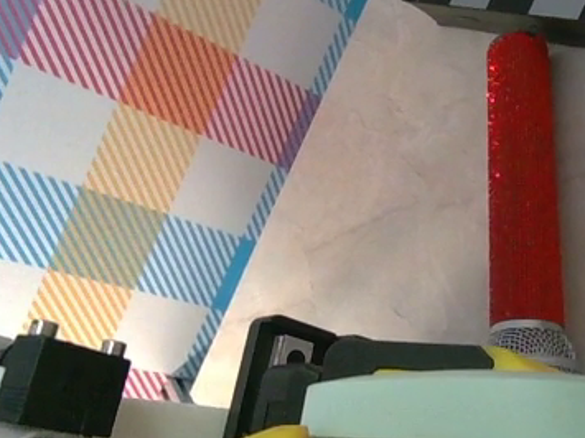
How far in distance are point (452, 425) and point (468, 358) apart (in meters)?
0.06

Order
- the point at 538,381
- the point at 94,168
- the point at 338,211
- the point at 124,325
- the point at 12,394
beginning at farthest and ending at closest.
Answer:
the point at 124,325, the point at 94,168, the point at 338,211, the point at 12,394, the point at 538,381

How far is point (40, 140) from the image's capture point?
0.61 m

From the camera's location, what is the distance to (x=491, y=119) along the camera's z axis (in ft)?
1.25

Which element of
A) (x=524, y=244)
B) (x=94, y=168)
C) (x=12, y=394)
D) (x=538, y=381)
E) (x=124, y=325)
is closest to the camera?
(x=538, y=381)

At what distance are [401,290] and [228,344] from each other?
0.25 metres

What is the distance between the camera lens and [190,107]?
651 mm

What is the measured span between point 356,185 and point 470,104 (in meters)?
0.13

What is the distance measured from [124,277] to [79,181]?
0.11 metres

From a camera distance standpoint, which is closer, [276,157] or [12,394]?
[12,394]

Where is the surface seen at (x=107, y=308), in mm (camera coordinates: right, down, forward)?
(-185, 91, 686)

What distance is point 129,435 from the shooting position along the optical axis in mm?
149

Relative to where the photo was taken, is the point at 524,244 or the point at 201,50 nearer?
the point at 524,244

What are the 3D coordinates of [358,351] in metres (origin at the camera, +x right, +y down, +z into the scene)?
(0.015, 0.029, 0.140)

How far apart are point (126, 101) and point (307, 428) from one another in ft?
1.89

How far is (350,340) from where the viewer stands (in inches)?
5.65

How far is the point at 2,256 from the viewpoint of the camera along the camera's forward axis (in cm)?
62.7

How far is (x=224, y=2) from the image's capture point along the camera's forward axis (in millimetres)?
630

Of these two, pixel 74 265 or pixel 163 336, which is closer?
pixel 74 265

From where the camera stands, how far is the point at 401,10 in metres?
0.57

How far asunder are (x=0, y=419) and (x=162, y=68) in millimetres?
540

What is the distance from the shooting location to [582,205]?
13.76 inches

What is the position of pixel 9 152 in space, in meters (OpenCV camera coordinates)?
(-0.246, -0.059, 0.600)
